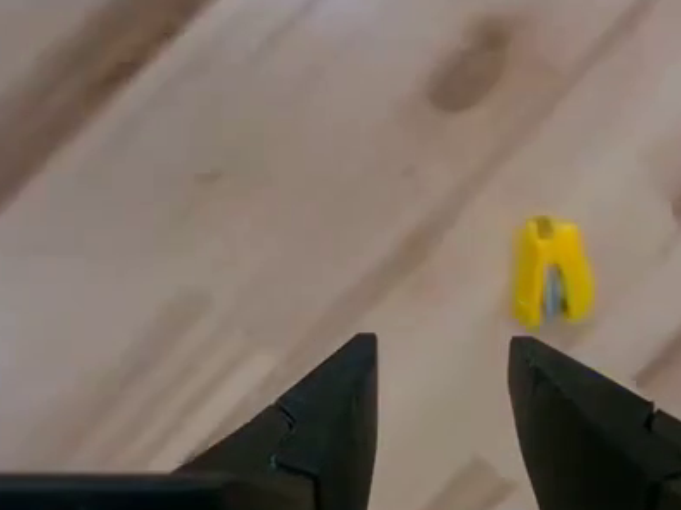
The surface at (x=557, y=335) is further than the surface at (x=223, y=230) by how much? Round it. 5 centimeters
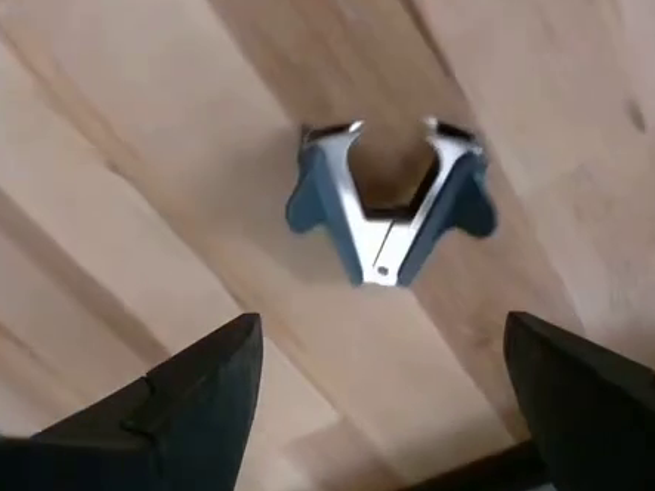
The surface at (x=34, y=250) is further than the surface at (x=19, y=119) by how much? Round it. 2 centimeters
